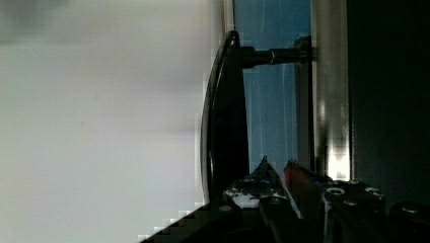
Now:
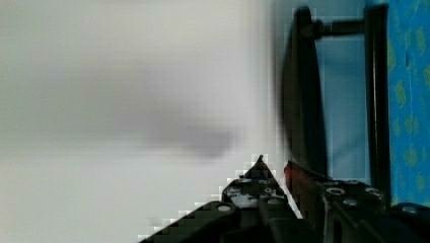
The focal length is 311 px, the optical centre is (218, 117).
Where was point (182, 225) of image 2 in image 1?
on the gripper
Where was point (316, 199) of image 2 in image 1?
on the gripper
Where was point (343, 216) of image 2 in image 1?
on the gripper
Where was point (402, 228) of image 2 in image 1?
on the gripper
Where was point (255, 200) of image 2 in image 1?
on the gripper
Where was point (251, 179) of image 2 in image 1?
on the gripper
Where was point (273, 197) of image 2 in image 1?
on the gripper
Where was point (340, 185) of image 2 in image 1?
on the gripper
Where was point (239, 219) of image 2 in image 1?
on the gripper
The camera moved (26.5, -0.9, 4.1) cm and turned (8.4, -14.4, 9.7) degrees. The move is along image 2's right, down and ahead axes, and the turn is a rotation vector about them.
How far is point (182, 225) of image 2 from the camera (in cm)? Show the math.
Same point in image 1: it moves with the camera, so can't triangulate
Depth by eye ≈ 9.5 cm
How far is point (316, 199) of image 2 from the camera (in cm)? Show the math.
Same point in image 1: it moves with the camera, so can't triangulate
Depth by eye ≈ 13.6 cm
